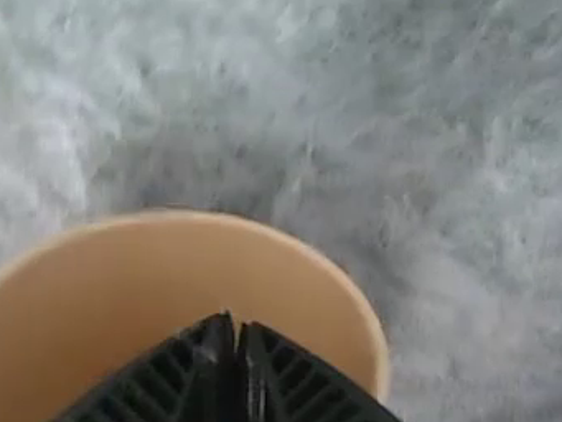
Question: Pixel (393, 122) is how far from the camera?
Answer: 15.5 centimeters.

Question: does pixel (135, 155) sit further than 38 centimeters away from the lens
Reply YES or NO.
Answer: NO.

Question: Compare the depth of pixel (361, 167) and pixel (450, 419). Which is farther?
Answer: Pixel (450, 419) is the more distant one.

